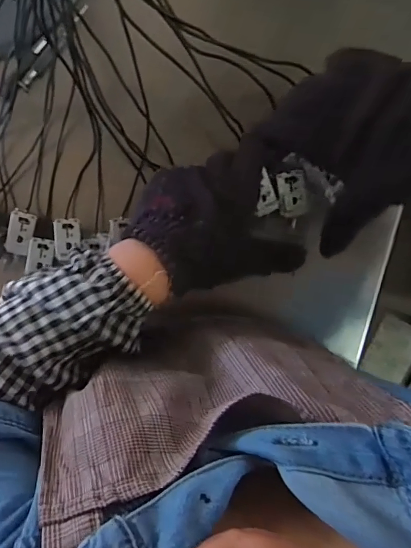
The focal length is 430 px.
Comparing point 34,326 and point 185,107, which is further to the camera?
point 185,107

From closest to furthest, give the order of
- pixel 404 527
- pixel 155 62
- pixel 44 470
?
pixel 404 527
pixel 44 470
pixel 155 62

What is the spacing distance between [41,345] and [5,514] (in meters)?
0.108

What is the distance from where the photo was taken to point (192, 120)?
1.533 feet

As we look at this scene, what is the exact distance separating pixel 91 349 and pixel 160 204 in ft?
0.391

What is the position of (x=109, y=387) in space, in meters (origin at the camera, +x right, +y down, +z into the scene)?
(-0.064, 0.075, 0.266)

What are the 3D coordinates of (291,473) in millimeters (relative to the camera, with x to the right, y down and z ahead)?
(38, 93, 202)

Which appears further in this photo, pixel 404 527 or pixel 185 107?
pixel 185 107

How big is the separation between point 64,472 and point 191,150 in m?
0.359

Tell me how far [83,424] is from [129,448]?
3.7cm

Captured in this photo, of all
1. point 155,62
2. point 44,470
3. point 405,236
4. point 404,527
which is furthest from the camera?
point 405,236

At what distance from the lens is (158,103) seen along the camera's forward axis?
1.528 feet

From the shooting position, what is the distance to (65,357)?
286 millimetres

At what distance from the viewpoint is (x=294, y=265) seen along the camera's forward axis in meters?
0.357

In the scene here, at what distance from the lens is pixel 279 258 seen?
35.2 centimetres

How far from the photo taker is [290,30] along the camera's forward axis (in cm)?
55.6

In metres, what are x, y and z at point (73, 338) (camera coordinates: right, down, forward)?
(-0.095, 0.047, 0.289)

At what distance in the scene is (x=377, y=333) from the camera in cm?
143.5

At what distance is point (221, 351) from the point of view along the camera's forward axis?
30.8cm

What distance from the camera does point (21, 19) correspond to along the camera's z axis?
328mm

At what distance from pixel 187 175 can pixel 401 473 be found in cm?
23.6

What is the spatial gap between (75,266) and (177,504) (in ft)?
0.573

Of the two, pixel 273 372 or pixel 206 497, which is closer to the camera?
pixel 206 497
